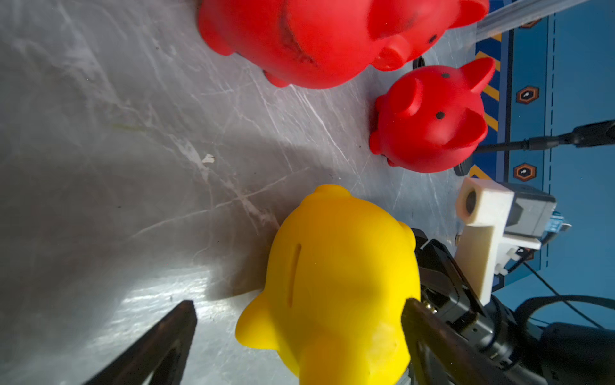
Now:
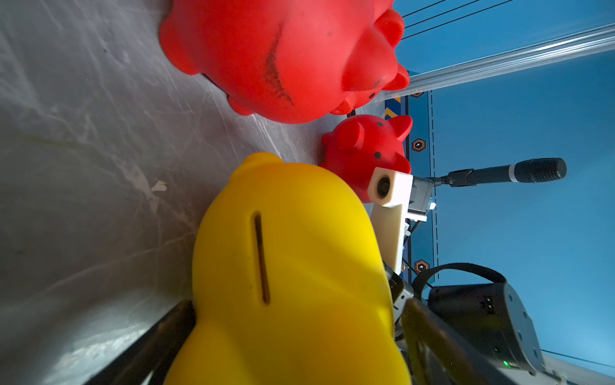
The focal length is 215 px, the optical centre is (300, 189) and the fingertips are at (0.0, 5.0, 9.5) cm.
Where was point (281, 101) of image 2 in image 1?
[304, 65]
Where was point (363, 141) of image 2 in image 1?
[421, 101]
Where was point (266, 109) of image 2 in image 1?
[294, 77]
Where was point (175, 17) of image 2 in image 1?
[206, 4]
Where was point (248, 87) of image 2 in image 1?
[272, 56]
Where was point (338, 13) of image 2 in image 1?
out of view
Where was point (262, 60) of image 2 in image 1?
[275, 25]
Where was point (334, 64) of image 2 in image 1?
[355, 8]
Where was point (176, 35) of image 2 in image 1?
[209, 20]
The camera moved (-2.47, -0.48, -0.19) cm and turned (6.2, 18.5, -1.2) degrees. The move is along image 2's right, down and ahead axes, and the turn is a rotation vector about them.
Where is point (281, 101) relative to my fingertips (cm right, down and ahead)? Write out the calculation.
In image 1: (304, 65)
Lens distortion: small
With the camera's turn undone = (304, 65) rotated by (-6.2, -18.5, 1.2) degrees = (237, 89)
Shift in x = 237 - 281 = -44 px
Pixels from centre = 237 - 300 = -63 px
Depth = (focal length * move right - pixels from centre * move ahead) / shift = (215 * (-2.47) - (-63) * (-0.19)) / (-44) = (-531.05 - 11.97) / (-44) = -543.02 / (-44) = 12.3 cm
Right of the camera ~ -1.1 cm
Down from the camera ~ -4.7 cm
Offset = (right, down, depth) - fingertips = (-1.1, -4.7, 12.3) - (0.0, 5.0, 9.5) = (-1.1, -9.7, 2.8) cm
Between the fingers? no
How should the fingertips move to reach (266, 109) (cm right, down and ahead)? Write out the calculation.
In image 1: (294, 77)
Lens distortion: small
With the camera's turn undone = (294, 77) rotated by (-6.2, -18.5, 1.2) degrees = (226, 99)
Shift in x = 226 - 266 = -40 px
Pixels from centre = 226 - 300 = -74 px
Depth = (focal length * move right - pixels from centre * move ahead) / shift = (215 * (-2.47) - (-74) * (-0.19)) / (-40) = (-531.05 - 14.06) / (-40) = -545.11 / (-40) = 13.6 cm
Right of the camera ~ -2.2 cm
Down from the camera ~ -4.7 cm
Offset = (right, down, depth) - fingertips = (-2.2, -4.7, 13.6) - (0.0, 5.0, 9.5) = (-2.2, -9.7, 4.1) cm
Between the fingers? no
